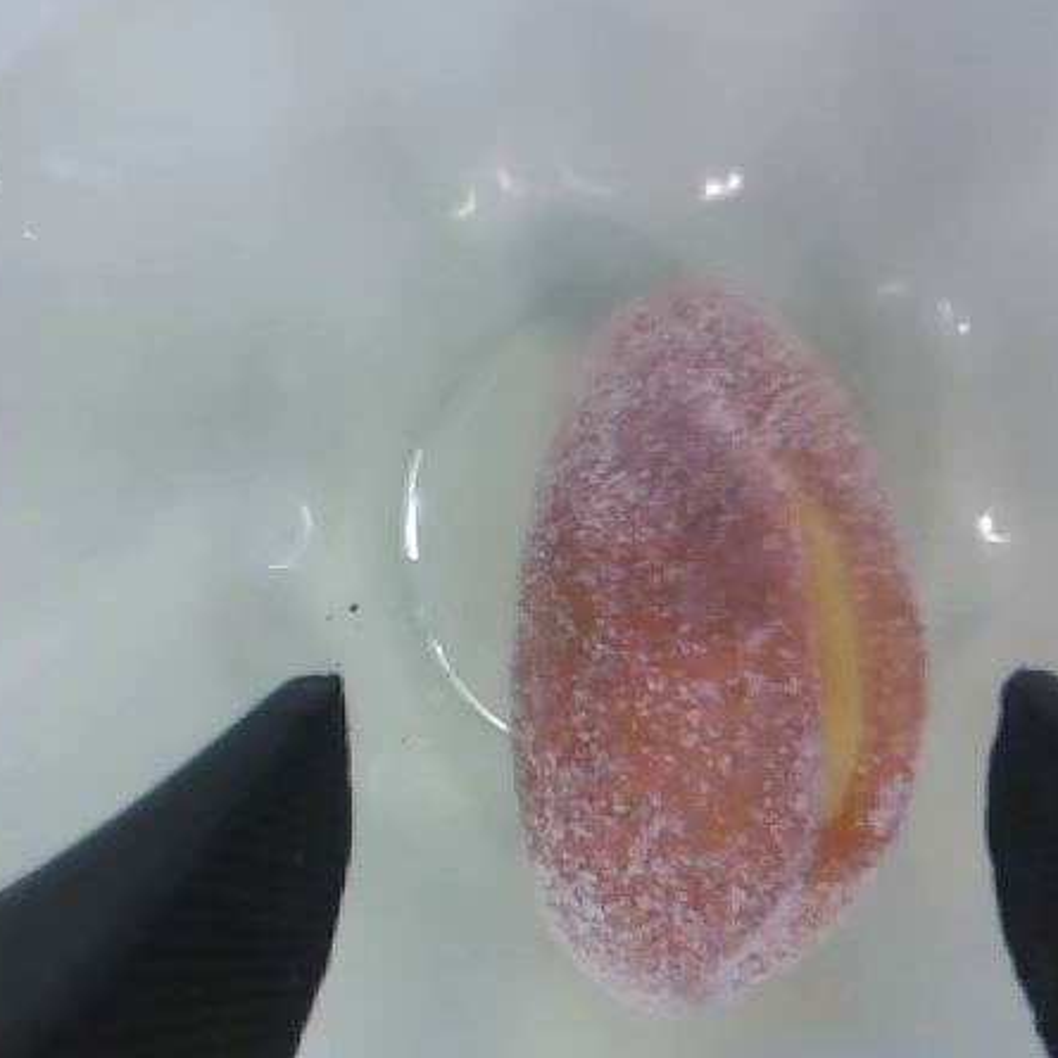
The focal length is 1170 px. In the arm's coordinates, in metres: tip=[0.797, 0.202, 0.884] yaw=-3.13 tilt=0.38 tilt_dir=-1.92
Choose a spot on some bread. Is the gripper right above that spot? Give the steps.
Bread: at (709, 628)
Where the gripper would land: (626, 672)
Offset right in the picture ~ 0.012 m
Offset up in the picture ~ 0.006 m
Picture right, in the arm's axes = (cos(yaw), sin(yaw)) = (cos(-3.13), sin(-3.13)) = (-1.000, -0.012)
Picture up, in the arm's axes = (-sin(yaw), cos(yaw)) = (0.012, -1.000)
Move = offset right * picture right + offset up * picture up = 0.012 * (-1.000, -0.012) + 0.006 * (0.012, -1.000) = (-0.012, -0.006) m
Target = tip + move = (0.797, 0.202) + (-0.012, -0.006) = (0.785, 0.196) m
Distance to move = sqrt((-0.012)**2 + (-0.006)**2) = 0.013 m
Lined up (within 0.02 m)? 0.013 < 0.02, so yes
